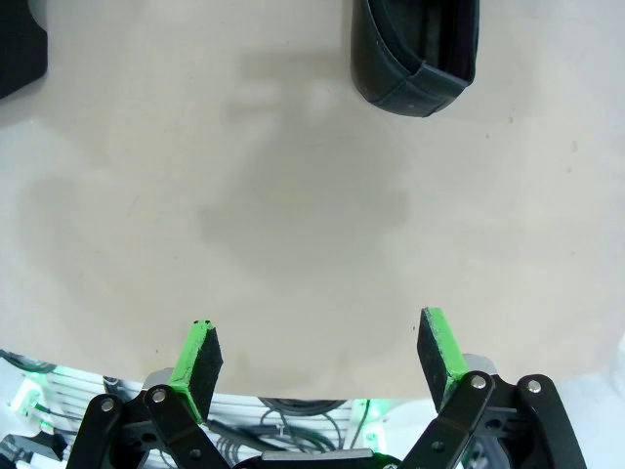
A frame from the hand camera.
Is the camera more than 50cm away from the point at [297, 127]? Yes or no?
no
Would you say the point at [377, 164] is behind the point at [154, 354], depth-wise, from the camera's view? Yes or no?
no
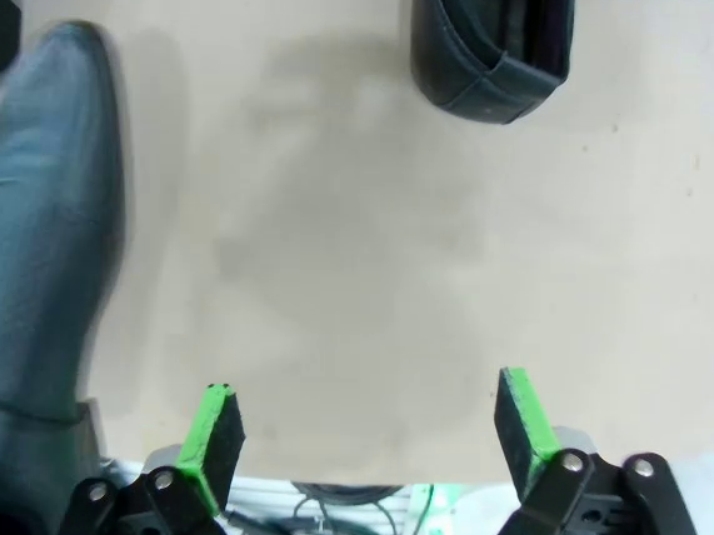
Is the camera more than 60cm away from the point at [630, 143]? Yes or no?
no
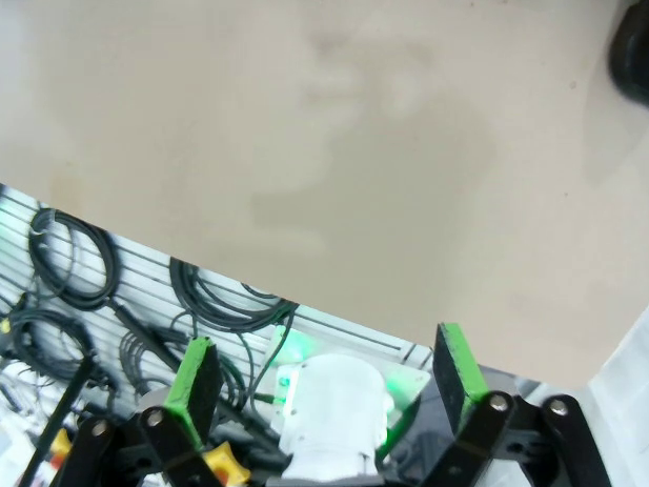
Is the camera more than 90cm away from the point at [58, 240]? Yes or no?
no
